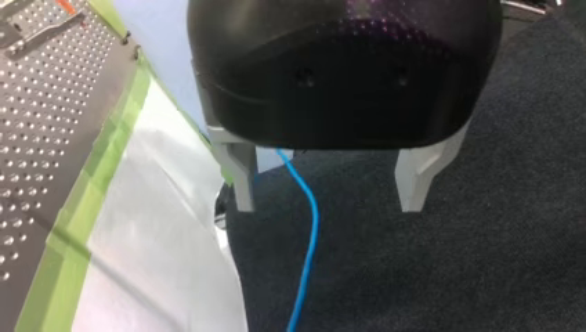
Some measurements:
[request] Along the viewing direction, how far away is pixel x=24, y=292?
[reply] 0.344 metres
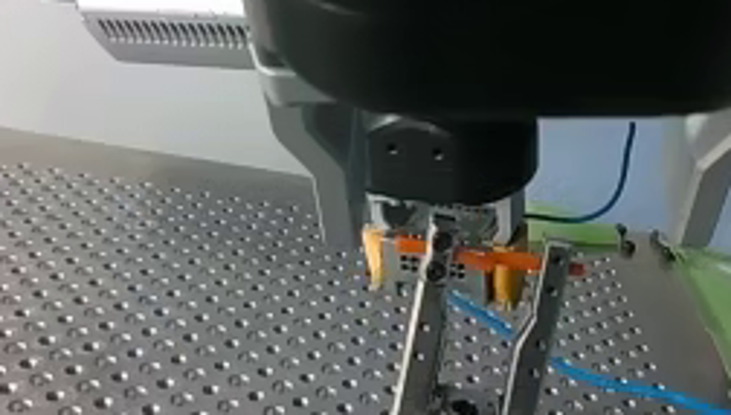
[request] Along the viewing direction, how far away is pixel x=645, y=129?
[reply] 0.854 metres
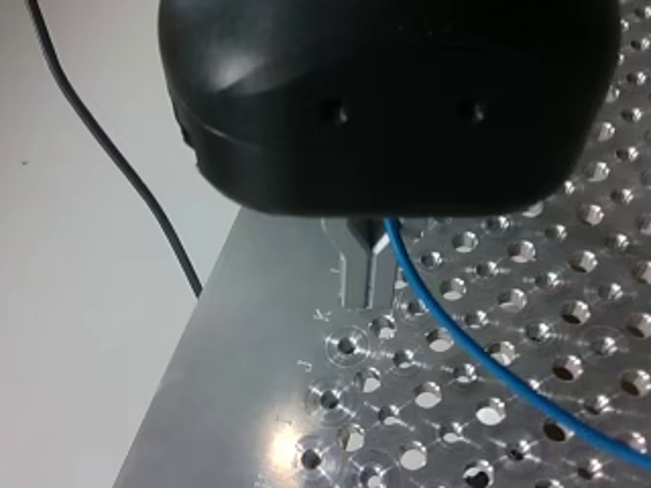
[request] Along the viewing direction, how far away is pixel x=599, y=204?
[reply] 0.227 metres
